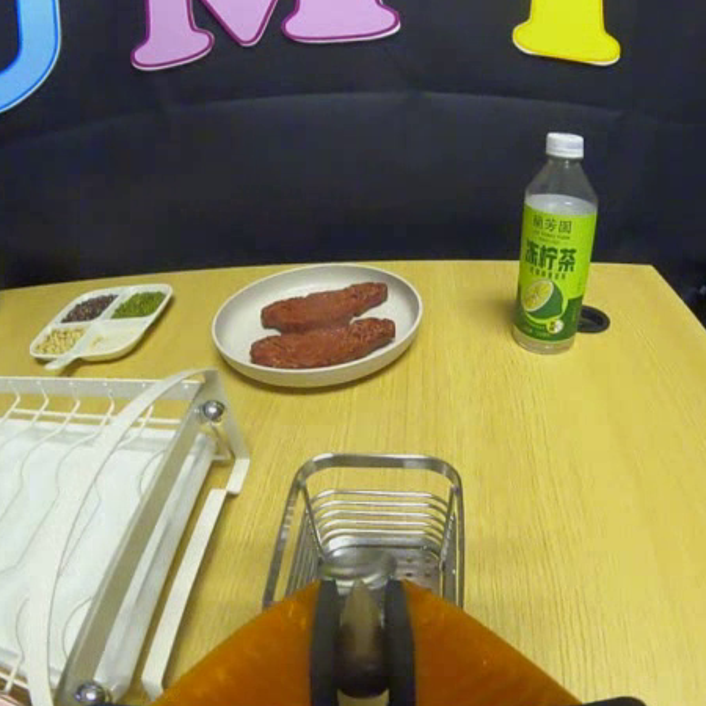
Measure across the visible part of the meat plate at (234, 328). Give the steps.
True span ≈ 20.1 cm
Edges: (212, 325), (418, 325)
Span in pixels = 418 − 212 = 206 px
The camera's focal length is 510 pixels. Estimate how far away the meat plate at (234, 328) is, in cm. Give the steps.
Depth = focal length × true span / span in pixels = 510 × 20.1 / 206 = 49.8 cm
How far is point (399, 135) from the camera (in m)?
0.612
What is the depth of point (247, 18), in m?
0.489
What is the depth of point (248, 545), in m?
0.296
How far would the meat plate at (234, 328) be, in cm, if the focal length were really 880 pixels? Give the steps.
Depth = focal length × true span / span in pixels = 880 × 20.1 / 206 = 85.9 cm
